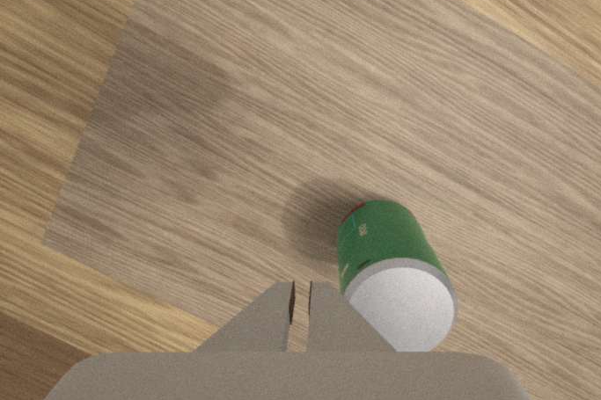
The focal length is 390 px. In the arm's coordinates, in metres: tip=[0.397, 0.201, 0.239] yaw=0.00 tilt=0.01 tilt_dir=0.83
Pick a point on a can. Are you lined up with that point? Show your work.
Can: at (395, 276)
Where the gripper would land: (316, 156)
Error right in the image ≈ 0.050 m
Error up in the image ≈ -0.048 m
Image right, in the arm's axes = (cos(yaw), sin(yaw)) = (cos(0.00), sin(0.00)) = (1.000, 0.000)
Image up, in the arm's axes = (-sin(yaw), cos(yaw)) = (0.000, 1.000)
Move = error right × image right + error up × image up = 0.050 × (1.000, 0.000) + (-0.048) × (0.000, 1.000) = (0.050, -0.048) m
Goal = tip + move = (0.397, 0.201) + (0.050, -0.048) = (0.447, 0.153) m
Distance to move = √(0.050² + (-0.048)²) = 0.069 m
Lined up (within 0.02 m)? 0.069 ≥ 0.02, so no
